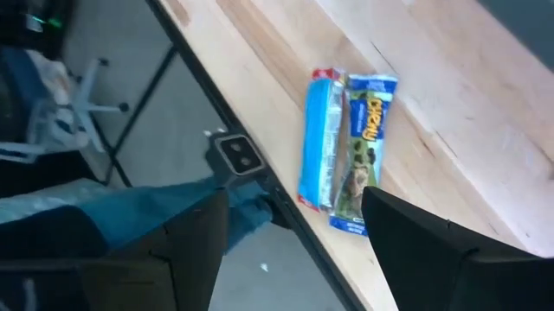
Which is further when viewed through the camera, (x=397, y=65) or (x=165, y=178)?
(x=165, y=178)

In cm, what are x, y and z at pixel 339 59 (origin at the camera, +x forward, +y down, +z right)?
(24.7, -8.3, 5.6)

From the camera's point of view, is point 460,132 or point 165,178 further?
point 165,178

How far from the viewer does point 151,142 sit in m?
1.819

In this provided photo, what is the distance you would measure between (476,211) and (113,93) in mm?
2249

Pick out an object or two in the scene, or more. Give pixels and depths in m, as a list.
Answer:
- table [450, 96]: 0.206 m

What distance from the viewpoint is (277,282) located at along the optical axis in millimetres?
1380

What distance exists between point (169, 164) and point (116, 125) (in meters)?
0.632

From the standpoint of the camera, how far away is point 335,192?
261 millimetres

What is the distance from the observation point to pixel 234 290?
156.4cm

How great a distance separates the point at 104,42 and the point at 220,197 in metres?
2.355

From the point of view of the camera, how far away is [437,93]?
211 mm

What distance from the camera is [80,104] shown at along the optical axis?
195.0cm

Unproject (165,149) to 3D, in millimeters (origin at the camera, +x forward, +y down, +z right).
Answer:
(1739, -28, -677)

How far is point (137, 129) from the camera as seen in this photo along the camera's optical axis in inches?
74.27

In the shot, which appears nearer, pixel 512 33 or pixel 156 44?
pixel 512 33

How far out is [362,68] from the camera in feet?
0.779

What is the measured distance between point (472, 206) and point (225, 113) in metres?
0.252
